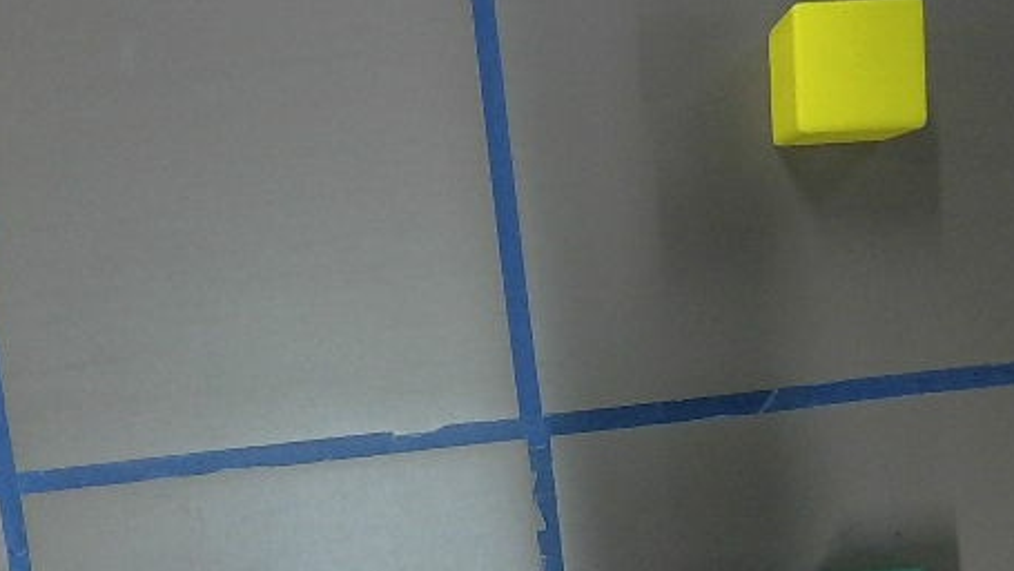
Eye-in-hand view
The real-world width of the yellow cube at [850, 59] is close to 57 millimeters.
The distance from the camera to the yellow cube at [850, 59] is 393 millimeters.
